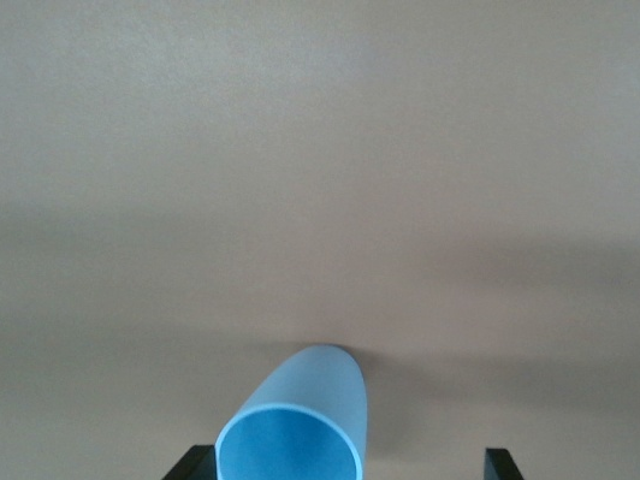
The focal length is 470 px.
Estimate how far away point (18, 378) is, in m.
0.354
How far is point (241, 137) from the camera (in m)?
0.293
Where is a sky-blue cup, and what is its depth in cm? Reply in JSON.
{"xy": [296, 439], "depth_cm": 30.6}
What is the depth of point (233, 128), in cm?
29.2
